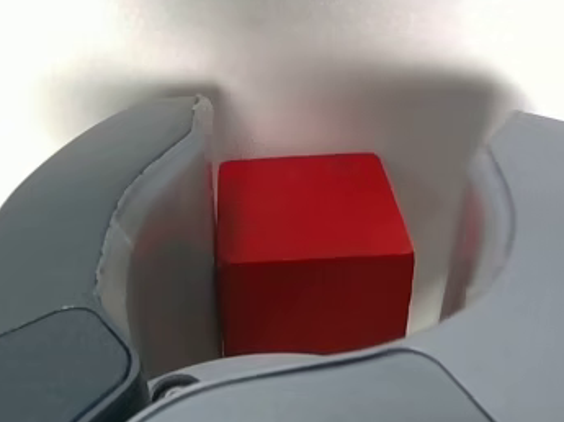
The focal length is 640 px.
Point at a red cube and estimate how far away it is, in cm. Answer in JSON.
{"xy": [314, 255], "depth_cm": 12.4}
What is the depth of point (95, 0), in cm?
14.0
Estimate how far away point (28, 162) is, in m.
0.163
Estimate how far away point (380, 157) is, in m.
0.158
